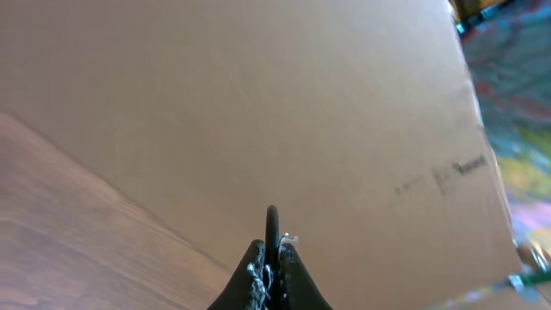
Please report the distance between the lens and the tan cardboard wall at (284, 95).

It's about 54.4 cm away.

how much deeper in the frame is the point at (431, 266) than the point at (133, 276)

The point at (431, 266) sits 38.7 cm further back.

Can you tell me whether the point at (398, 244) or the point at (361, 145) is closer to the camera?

The point at (361, 145) is nearer the lens.

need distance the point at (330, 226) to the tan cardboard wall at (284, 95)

Just about 39.9 cm.

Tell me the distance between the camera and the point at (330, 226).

Roughly 75.8 cm.

